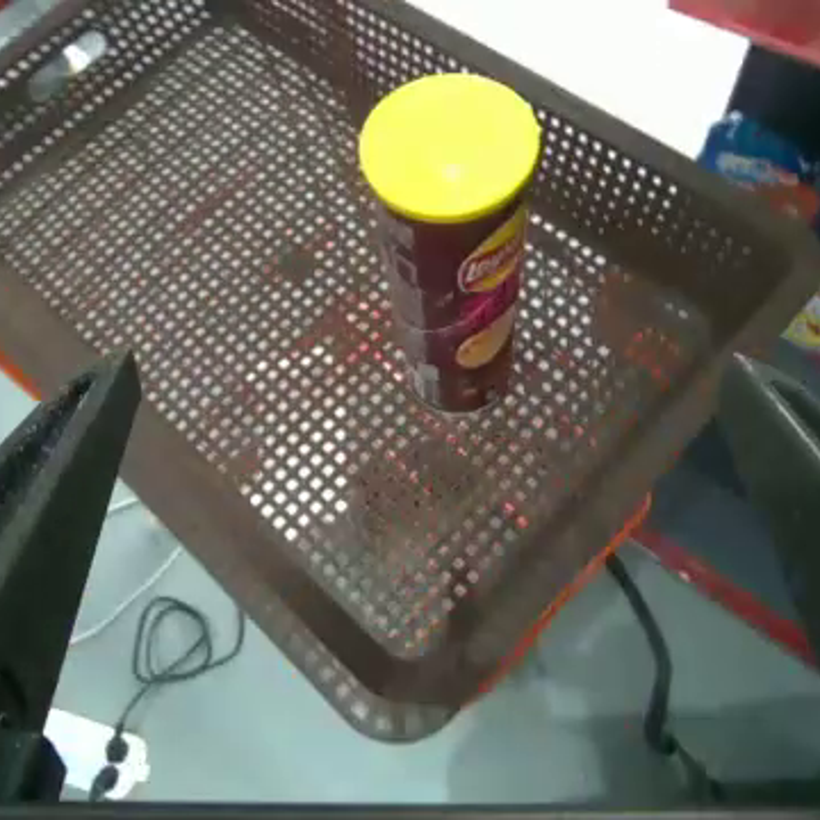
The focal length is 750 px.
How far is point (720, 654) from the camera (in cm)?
109.1
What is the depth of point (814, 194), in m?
0.614
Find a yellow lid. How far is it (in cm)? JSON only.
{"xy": [452, 128], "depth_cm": 29.7}
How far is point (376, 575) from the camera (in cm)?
43.9
